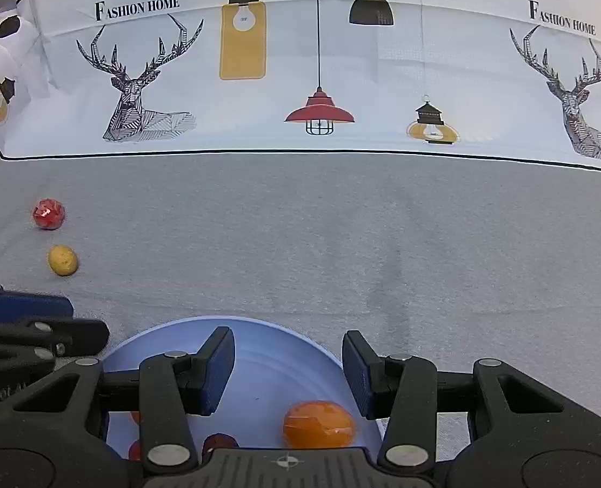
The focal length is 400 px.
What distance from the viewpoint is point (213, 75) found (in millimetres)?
484

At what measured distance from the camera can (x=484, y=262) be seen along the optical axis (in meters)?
0.321

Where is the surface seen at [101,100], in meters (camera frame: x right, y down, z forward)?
(-0.276, -0.201, 0.493)

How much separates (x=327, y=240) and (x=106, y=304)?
0.192m

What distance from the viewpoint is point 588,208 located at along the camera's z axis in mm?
367

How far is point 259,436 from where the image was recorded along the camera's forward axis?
225mm

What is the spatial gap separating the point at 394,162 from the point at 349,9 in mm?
220

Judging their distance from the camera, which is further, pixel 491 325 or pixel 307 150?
pixel 307 150

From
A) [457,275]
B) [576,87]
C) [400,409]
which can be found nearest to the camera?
[400,409]

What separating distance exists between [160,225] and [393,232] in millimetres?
211

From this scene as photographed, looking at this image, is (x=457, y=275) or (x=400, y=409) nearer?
(x=400, y=409)

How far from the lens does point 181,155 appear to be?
0.430 metres

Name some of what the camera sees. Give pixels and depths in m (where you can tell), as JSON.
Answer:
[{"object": "yellow fruit", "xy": [62, 260], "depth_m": 0.306}, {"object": "white printed band", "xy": [319, 59]}, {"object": "light blue plate", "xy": [271, 346], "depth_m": 0.254}, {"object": "red fruit", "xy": [49, 213], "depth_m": 0.342}]

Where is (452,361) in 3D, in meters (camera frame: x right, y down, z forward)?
(0.105, 0.081, 0.259)

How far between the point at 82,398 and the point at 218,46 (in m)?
0.507

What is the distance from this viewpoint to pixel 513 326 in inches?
10.85

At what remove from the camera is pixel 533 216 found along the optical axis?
1.174 ft

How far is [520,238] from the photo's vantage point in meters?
0.339
